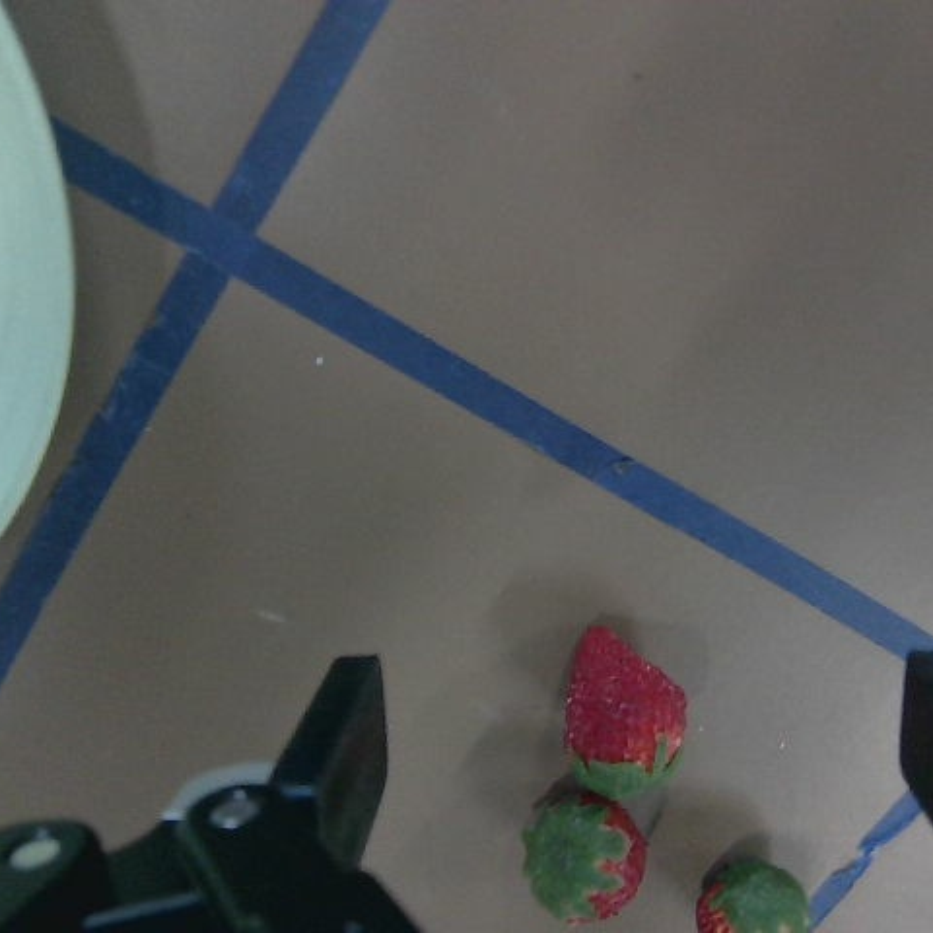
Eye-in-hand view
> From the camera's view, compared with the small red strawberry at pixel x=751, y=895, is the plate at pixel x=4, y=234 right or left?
Left
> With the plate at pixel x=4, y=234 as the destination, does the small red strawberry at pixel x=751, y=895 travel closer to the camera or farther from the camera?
Closer
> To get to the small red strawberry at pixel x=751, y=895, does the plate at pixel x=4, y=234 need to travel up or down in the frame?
Down
